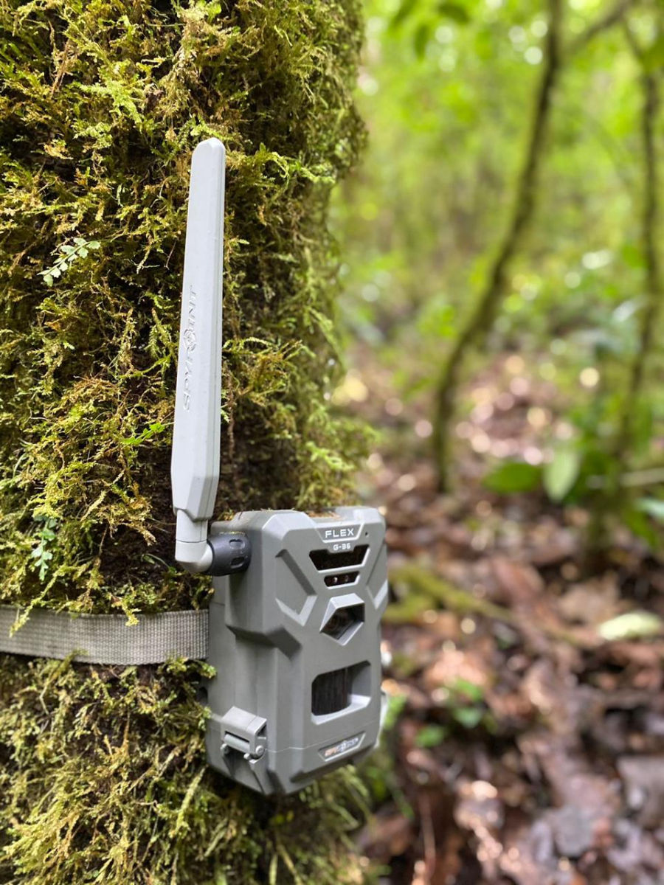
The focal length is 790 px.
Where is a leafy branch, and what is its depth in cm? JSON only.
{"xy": [68, 257], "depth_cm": 38.5}
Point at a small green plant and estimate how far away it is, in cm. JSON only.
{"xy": [43, 544], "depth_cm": 39.2}
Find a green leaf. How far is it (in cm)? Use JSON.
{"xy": [561, 473], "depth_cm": 130.8}
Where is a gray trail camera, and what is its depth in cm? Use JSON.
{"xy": [268, 567], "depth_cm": 35.9}
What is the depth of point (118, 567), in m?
0.40
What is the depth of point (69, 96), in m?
0.38
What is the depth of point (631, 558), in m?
1.23
